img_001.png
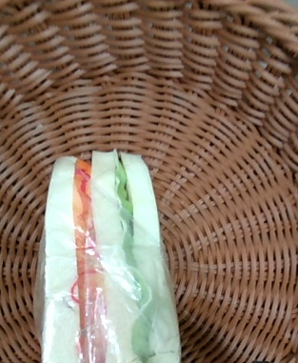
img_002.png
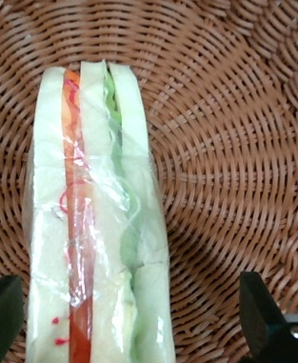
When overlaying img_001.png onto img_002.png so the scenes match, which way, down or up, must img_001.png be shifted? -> Up
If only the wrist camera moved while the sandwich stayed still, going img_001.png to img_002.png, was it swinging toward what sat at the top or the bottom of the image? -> The bottom
